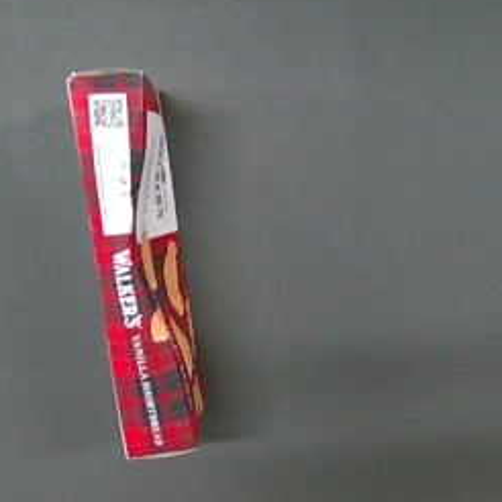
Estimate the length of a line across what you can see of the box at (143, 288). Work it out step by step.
Actual span ≈ 21.2 cm
Opposite edges: (110, 70), (169, 453)
Apparent span = √((169 − 110)² + (453 − 70)²) = 388 px
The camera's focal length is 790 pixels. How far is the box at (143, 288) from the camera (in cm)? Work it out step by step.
Distance from the camera = focal length × actual span ÷ apparent span = 790 × 21.2 ÷ 388 = 43.2 cm
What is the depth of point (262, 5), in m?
0.495
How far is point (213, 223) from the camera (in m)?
0.522
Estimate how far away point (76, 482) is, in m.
0.557
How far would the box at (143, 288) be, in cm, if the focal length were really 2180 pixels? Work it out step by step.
Distance from the camera = focal length × actual span ÷ apparent span = 2180 × 21.2 ÷ 388 = 119.1 cm
